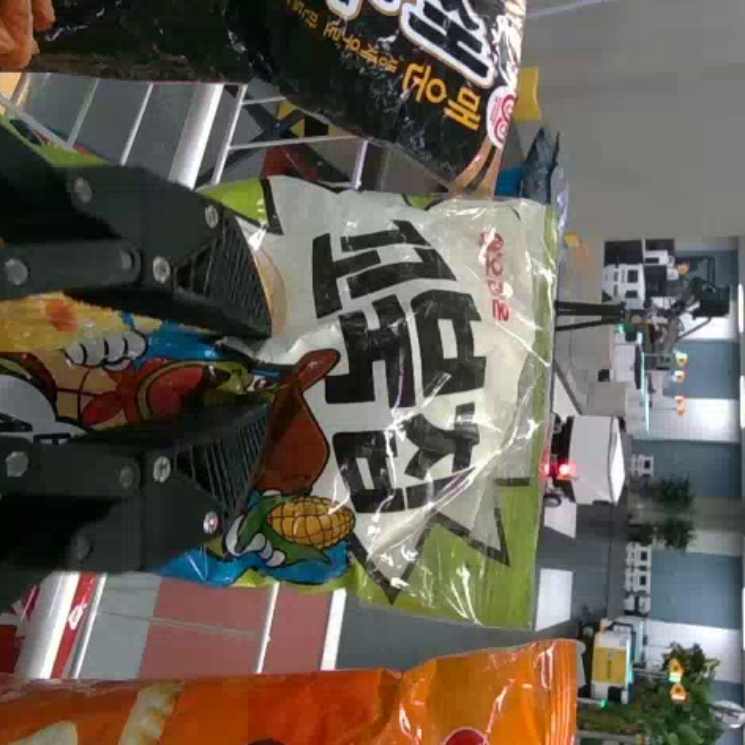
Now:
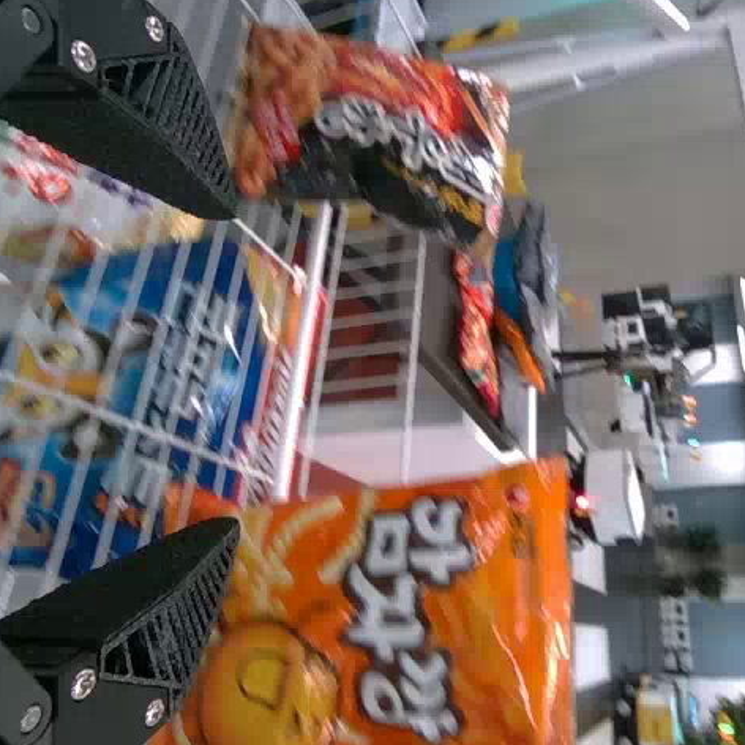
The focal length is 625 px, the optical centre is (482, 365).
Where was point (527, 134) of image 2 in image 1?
[548, 44]
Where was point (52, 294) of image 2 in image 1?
out of view
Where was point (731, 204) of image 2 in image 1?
out of view
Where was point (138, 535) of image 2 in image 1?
out of view
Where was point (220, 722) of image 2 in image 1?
out of view
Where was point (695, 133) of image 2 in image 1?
[743, 61]
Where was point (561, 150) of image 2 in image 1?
[584, 67]
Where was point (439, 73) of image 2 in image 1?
out of view
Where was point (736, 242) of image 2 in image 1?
out of view
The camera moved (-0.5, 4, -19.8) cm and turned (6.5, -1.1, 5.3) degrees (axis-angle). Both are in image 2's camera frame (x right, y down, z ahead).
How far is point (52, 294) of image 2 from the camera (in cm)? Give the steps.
Same point in image 1: out of view, so can't triangulate
Estimated depth ≈ 43.5 cm
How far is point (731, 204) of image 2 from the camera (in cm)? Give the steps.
Same point in image 1: out of view, so can't triangulate
Estimated depth ≈ 192.2 cm
